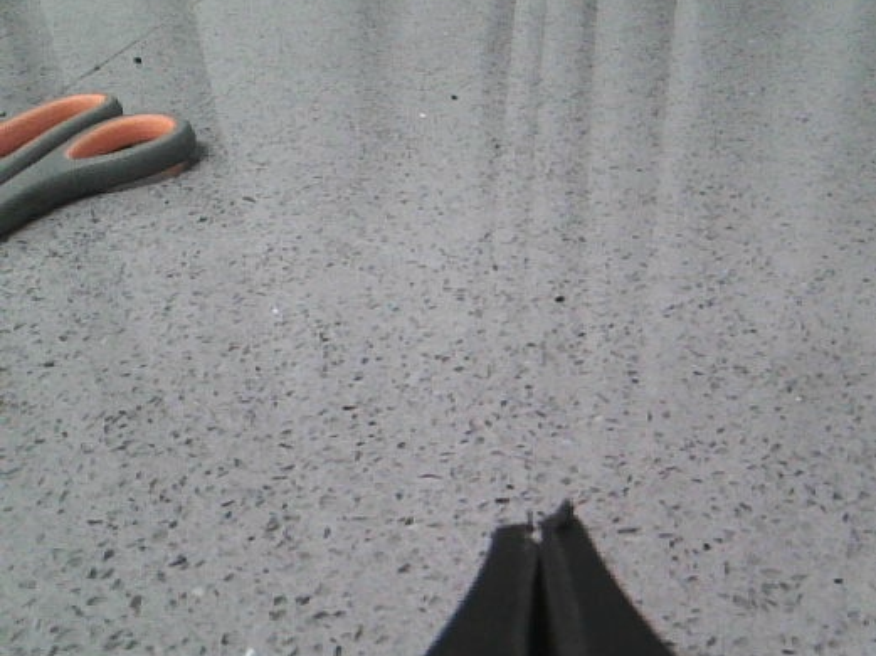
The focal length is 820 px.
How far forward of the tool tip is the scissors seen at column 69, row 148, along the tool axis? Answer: Approximately 22.2 cm.
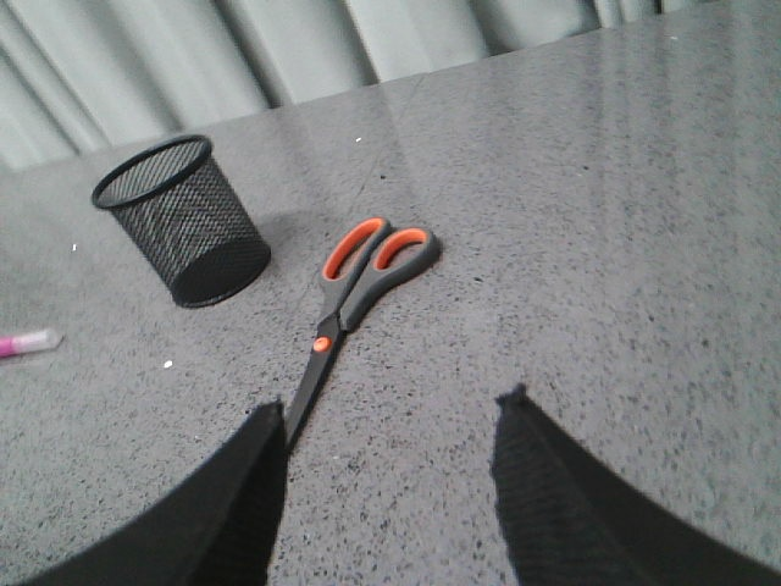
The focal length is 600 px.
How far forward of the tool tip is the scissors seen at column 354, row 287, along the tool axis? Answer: Approximately 25.8 cm.
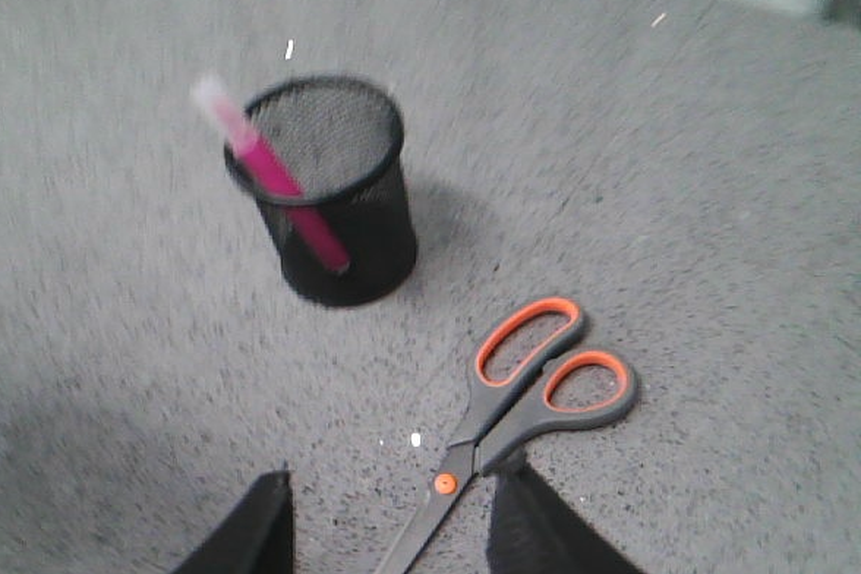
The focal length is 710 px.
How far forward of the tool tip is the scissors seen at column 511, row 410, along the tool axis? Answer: Approximately 22.0 cm.
